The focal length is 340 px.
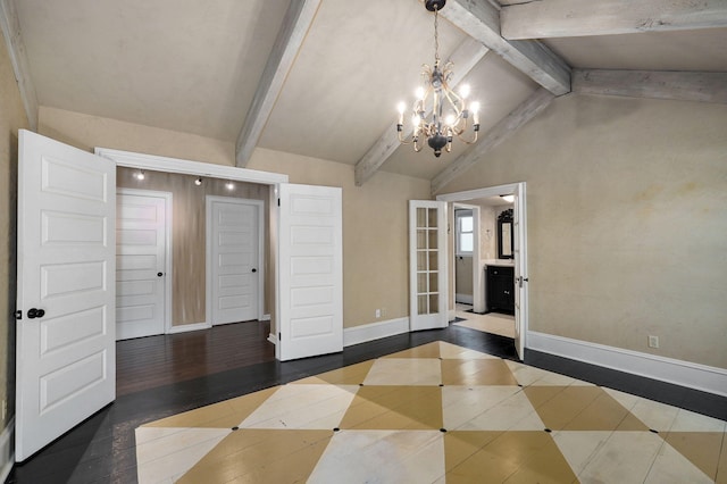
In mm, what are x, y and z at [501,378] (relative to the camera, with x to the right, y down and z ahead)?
(1444, 1432, 3535)

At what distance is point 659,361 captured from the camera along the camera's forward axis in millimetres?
3520

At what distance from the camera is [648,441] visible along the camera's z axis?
240 centimetres

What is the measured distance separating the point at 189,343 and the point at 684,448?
5.37 meters

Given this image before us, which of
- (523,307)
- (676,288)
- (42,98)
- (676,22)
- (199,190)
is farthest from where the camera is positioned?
(199,190)

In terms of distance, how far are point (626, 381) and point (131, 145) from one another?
5481 mm

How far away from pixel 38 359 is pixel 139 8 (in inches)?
102

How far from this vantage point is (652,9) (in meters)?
2.36

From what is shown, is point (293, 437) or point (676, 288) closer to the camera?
point (293, 437)

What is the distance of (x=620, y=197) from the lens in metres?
3.80

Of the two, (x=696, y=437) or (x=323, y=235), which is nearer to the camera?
(x=696, y=437)

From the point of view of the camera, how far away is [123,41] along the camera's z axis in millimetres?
2615

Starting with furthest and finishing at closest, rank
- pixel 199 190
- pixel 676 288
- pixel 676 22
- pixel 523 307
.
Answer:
pixel 199 190 > pixel 523 307 > pixel 676 288 > pixel 676 22

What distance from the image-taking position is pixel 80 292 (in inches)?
106

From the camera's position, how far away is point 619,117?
380cm

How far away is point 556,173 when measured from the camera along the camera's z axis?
171 inches

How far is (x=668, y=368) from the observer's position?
3.46 meters

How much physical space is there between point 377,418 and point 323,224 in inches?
95.6

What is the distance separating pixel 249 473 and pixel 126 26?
326cm

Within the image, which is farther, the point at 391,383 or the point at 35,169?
the point at 391,383

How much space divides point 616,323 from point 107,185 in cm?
541

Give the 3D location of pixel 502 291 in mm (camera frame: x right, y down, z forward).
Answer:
(2794, 992, 6785)

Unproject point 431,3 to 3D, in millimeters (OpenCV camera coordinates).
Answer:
(500, -1761, 2500)
